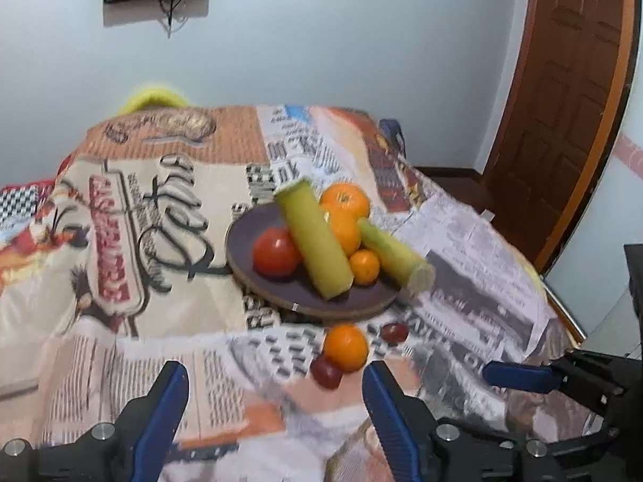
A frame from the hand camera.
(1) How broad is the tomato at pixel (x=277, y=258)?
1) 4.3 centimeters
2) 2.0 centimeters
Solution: 1
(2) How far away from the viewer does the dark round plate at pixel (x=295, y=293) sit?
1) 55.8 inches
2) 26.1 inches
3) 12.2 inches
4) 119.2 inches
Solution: 3
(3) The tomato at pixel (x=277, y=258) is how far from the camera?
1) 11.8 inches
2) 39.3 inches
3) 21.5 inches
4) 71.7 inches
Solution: 1
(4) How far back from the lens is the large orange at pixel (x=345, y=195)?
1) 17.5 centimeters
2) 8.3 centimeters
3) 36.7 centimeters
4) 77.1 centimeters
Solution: 3
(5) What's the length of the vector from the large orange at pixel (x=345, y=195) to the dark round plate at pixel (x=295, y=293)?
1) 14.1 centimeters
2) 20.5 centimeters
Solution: 1
